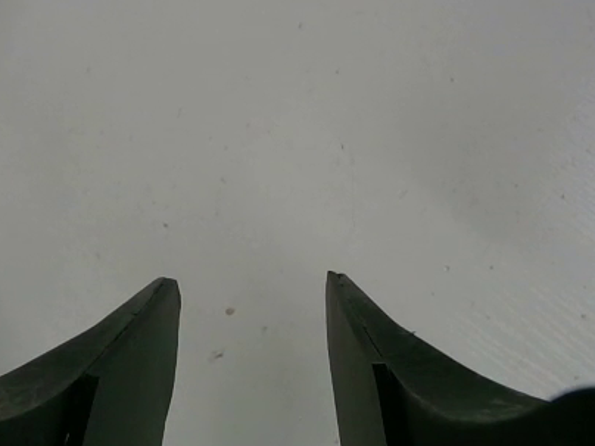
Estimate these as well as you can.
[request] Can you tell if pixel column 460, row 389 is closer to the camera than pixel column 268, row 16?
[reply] Yep
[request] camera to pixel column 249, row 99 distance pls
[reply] 14 inches
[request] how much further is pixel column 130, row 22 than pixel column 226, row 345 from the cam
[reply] 2 inches
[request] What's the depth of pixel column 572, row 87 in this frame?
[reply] 11 inches
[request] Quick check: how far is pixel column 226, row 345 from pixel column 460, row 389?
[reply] 11 inches
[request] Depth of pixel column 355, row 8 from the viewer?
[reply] 13 inches
